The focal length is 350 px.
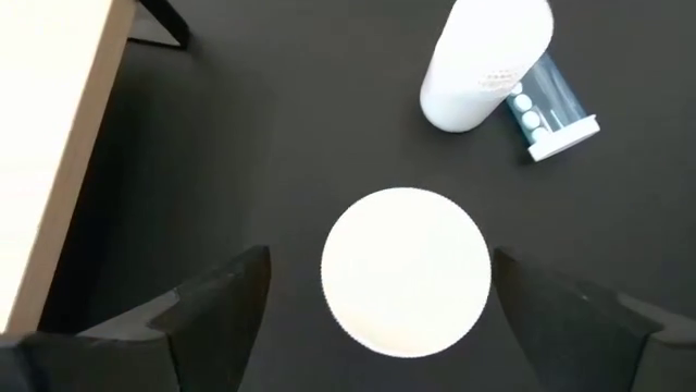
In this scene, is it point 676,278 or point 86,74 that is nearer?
point 86,74

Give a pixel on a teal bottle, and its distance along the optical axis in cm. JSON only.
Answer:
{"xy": [549, 103], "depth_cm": 14.8}

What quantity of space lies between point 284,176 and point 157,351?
12.0 cm

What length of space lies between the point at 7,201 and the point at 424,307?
0.149m

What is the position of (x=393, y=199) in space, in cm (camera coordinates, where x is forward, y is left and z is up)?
(10.6, -1.3, 0.0)

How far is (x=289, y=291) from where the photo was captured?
164 mm

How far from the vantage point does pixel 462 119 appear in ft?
0.483

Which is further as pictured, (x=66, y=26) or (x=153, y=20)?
(x=153, y=20)

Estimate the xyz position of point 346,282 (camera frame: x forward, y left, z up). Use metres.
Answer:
(0.103, 0.001, -0.024)

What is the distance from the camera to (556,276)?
8.2 cm

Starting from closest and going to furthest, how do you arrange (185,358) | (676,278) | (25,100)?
(185,358) → (25,100) → (676,278)

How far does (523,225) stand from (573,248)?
0.080 ft

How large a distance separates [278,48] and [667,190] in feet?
0.647

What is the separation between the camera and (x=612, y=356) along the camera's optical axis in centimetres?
6.3

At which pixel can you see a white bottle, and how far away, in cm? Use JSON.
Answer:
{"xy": [485, 60], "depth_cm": 11.1}

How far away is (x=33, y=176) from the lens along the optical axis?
4.92 inches

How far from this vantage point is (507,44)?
0.110 m

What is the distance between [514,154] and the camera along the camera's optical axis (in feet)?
0.544

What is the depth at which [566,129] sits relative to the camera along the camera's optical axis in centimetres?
14.4
